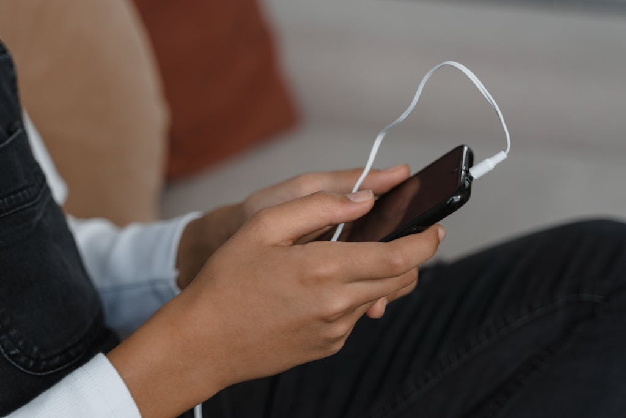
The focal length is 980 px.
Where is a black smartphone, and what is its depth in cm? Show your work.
Pixel: (417, 201)
Edge pixels: (344, 240), (473, 160)
Span in the image = √((473 - 344)² + (240 - 160)²) = 152 px
Physical span ≈ 9.5 cm
Distance from the camera = focal length · physical span / span in the image = 980 · 9.5 / 152 = 61.2 cm
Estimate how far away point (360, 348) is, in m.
0.740
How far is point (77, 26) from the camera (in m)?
0.863
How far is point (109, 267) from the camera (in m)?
0.753
